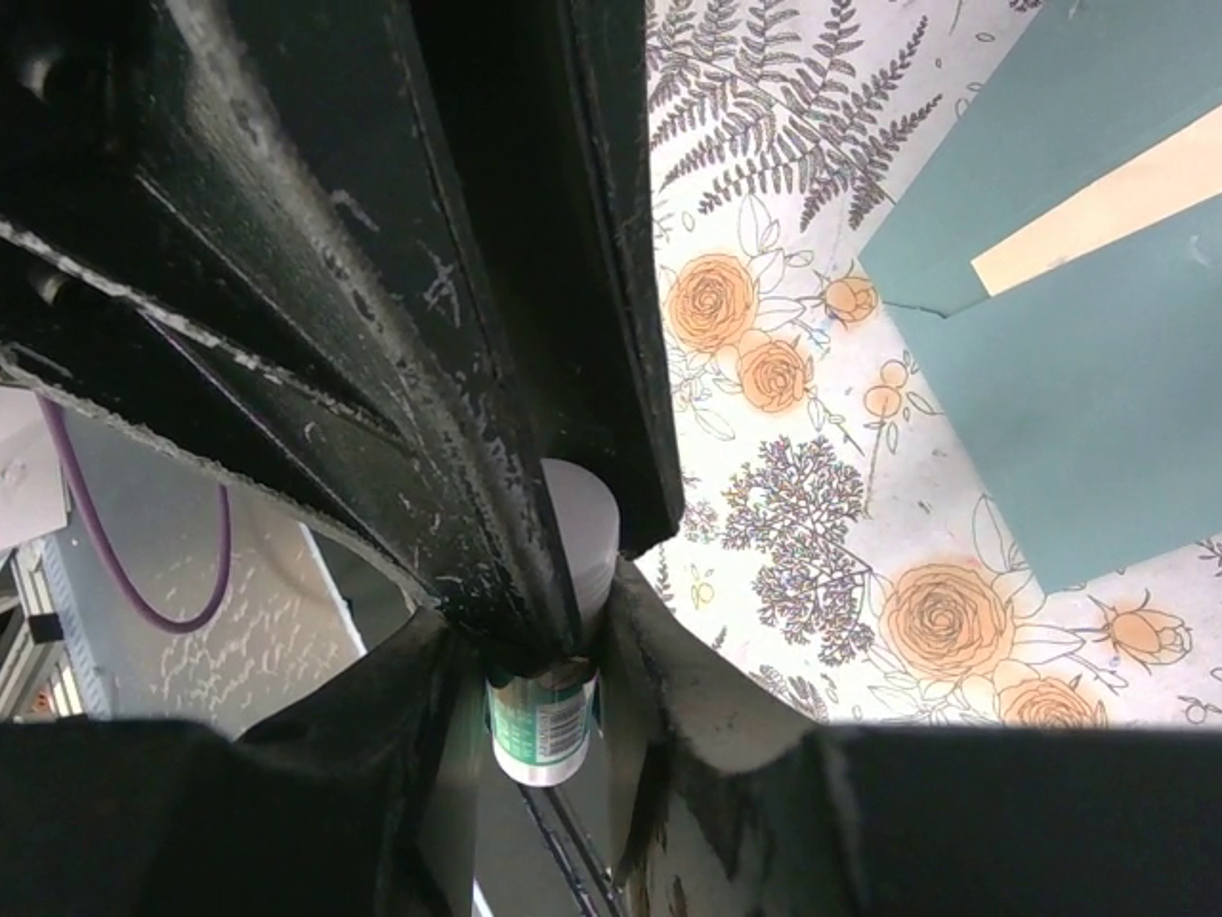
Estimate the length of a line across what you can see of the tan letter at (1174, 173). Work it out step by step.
Physical span ≈ 2.0 cm
Edge pixels: (1157, 145), (1194, 205)
Span in pixels = √((1194 - 1157)² + (205 - 145)²) = 70 px
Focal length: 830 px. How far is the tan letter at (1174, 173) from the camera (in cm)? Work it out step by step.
Distance = focal length · physical span / span in pixels = 830 · 2.0 / 70 = 23.7 cm
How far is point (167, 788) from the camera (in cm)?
3.5
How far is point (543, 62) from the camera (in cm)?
8.4
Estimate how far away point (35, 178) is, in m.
0.08
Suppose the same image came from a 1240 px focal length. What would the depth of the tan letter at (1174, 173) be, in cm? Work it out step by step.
Distance = focal length · physical span / span in pixels = 1240 · 2.0 / 70 = 35.4 cm
